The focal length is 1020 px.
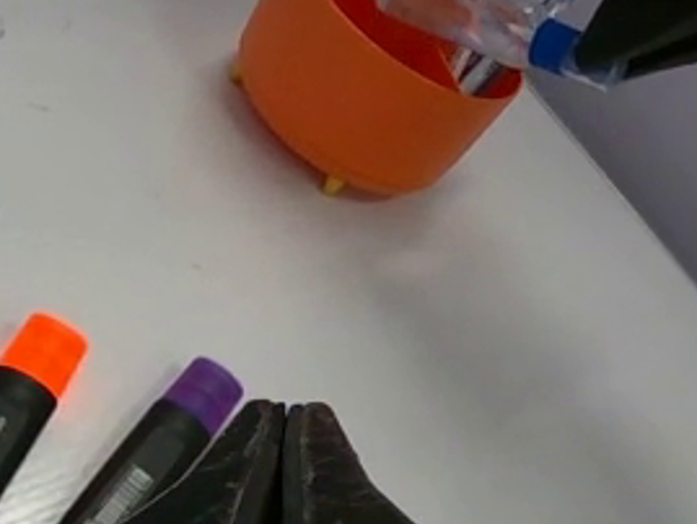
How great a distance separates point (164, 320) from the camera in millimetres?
437

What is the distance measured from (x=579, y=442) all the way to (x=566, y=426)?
1.1 cm

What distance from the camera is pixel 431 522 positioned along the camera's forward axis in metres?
0.447

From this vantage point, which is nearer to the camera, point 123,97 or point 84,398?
point 84,398

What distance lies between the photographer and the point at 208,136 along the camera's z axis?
54.4cm

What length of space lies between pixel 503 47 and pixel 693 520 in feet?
0.936

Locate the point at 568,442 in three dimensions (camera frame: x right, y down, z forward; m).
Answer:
(0.119, 0.098, 0.547)

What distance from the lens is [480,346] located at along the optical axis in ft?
1.838

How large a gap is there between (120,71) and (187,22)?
3.39 inches

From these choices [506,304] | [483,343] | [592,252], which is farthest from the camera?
[592,252]

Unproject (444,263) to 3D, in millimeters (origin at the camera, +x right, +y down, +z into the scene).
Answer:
(55, 1, 592)

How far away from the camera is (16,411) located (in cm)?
34.8

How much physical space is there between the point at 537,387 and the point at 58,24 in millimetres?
324

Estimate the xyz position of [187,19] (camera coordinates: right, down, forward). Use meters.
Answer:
(-0.097, -0.145, 0.612)

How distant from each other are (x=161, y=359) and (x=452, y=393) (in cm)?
16.4

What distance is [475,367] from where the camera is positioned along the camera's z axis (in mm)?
544

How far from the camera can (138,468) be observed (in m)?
0.363

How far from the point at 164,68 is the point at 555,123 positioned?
14.68 inches

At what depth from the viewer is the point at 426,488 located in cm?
46.1

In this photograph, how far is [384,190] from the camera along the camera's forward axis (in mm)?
568

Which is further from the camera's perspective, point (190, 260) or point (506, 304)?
point (506, 304)

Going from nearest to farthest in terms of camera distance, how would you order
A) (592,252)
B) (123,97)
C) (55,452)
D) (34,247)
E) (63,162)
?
(55,452)
(34,247)
(63,162)
(123,97)
(592,252)

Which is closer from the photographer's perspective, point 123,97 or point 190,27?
point 123,97
